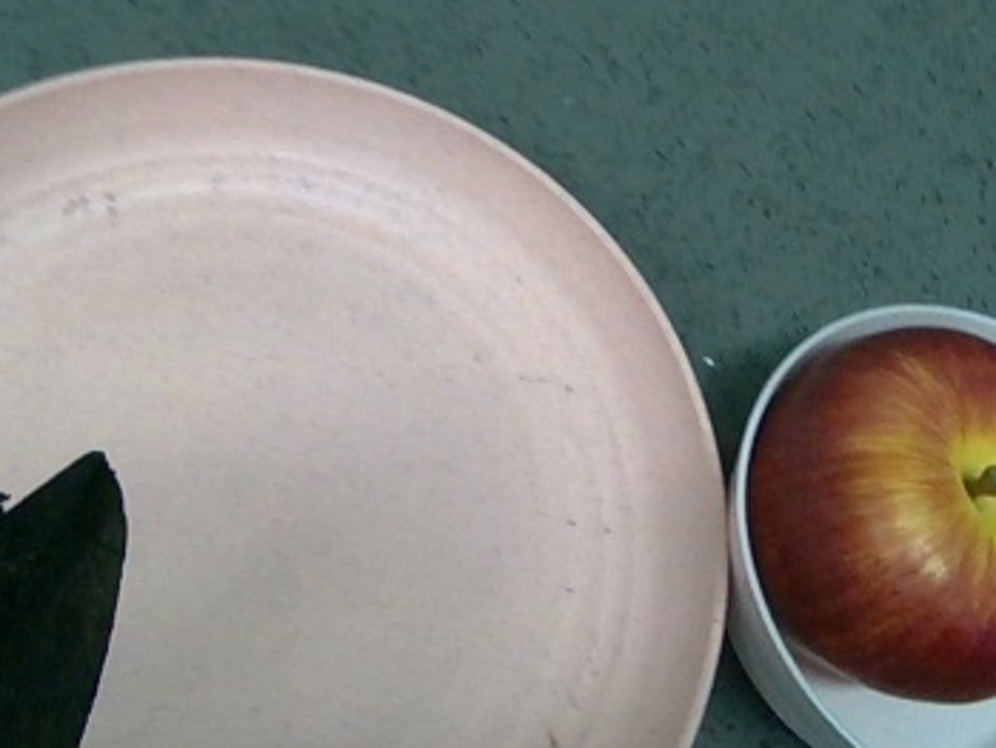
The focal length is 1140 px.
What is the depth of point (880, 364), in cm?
24.6
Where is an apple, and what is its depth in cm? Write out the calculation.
Location: (920, 475)
Opposite edges: (903, 695), (940, 328)
Span in the image = √((940 - 903)² + (695 - 328)²) = 369 px
True span ≈ 7.9 cm
Distance from the camera = focal length · true span / span in the image = 1140 · 7.9 / 369 = 24.4 cm
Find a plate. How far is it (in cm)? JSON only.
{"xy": [386, 392], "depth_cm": 28.6}
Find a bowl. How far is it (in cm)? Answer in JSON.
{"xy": [914, 746], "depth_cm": 26.6}
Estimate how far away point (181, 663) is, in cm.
24.5
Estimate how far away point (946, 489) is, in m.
0.231
